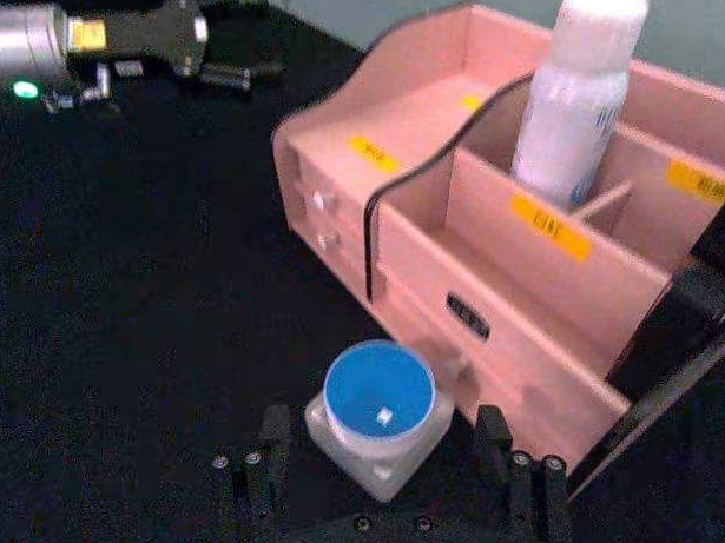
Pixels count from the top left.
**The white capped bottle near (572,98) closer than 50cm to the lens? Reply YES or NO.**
YES

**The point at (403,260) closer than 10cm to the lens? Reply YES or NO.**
NO

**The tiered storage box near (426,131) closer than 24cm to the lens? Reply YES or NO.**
NO

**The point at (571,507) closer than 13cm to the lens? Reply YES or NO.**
NO

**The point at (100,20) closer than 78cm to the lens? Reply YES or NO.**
YES

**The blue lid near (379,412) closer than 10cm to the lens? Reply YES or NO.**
NO

